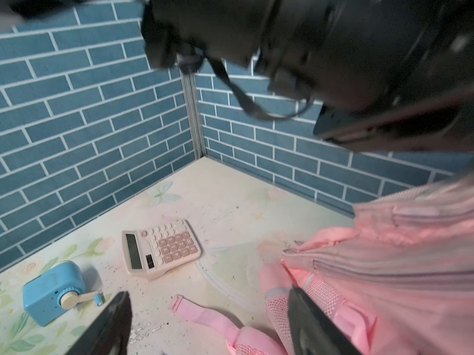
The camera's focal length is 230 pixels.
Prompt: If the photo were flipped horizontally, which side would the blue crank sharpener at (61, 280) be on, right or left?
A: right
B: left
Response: A

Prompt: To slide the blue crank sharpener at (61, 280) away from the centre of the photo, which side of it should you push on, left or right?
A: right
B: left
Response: A

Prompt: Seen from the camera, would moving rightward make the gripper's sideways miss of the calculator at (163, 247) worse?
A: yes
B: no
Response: A

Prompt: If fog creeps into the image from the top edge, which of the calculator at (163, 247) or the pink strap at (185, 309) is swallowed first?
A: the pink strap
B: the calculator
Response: B

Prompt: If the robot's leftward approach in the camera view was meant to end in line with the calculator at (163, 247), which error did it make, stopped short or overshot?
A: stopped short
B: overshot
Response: A

